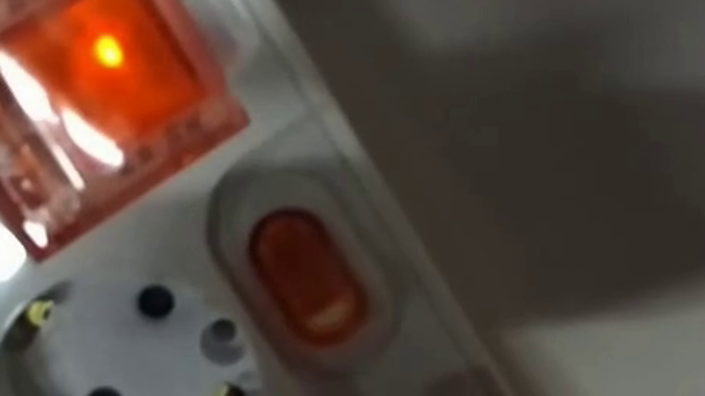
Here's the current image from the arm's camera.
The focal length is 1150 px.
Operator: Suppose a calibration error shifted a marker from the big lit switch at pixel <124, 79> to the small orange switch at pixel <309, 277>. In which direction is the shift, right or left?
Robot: right
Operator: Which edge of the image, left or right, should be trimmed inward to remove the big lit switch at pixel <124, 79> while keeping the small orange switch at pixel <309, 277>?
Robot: left
